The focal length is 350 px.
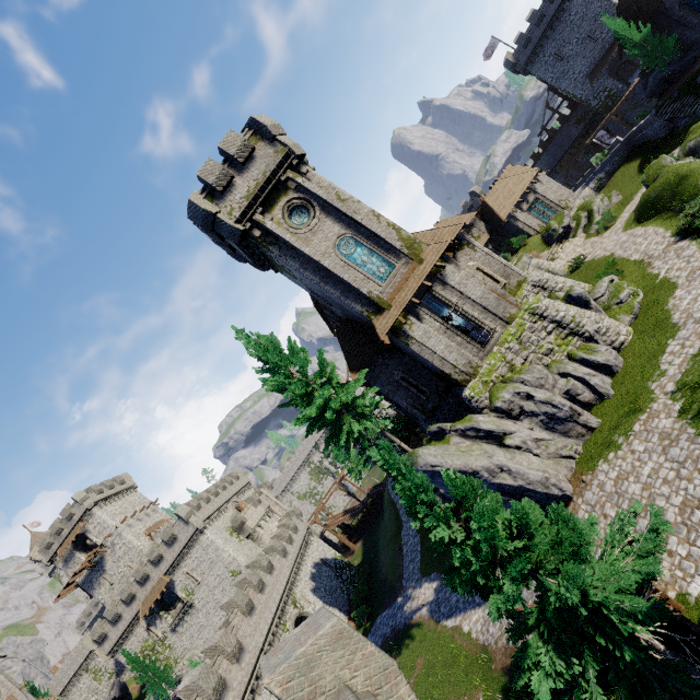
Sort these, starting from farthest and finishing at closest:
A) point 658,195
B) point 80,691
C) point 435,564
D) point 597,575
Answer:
point 80,691 > point 435,564 > point 658,195 > point 597,575

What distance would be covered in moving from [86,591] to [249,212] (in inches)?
2461

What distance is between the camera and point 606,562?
9695mm

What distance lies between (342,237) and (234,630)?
1128 inches

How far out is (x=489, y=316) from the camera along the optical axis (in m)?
20.6

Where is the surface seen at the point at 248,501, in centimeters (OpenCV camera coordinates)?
(-1512, 2264, 5231)

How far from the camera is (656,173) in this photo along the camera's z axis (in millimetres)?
25312

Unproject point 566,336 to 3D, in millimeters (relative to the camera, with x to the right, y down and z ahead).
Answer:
(11968, -757, 19391)

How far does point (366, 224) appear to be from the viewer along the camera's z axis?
823 inches

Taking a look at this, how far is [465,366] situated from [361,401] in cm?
647

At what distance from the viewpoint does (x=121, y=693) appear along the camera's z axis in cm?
4966

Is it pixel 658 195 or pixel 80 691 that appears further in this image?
pixel 80 691

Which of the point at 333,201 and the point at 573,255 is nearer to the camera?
the point at 333,201

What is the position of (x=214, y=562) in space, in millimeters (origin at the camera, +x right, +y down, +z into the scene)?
(-17717, 27902, 45906)

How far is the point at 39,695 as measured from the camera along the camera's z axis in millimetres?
52312

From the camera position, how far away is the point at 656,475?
12750 mm

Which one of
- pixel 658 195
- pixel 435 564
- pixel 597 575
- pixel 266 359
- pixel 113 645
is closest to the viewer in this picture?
pixel 597 575

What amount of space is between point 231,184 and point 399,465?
19.9 metres

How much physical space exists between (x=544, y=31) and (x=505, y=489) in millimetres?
64400

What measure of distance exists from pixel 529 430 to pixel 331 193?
17.7m

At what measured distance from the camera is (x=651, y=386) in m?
15.2

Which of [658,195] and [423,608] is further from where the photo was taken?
[423,608]

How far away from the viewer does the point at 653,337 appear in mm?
16828
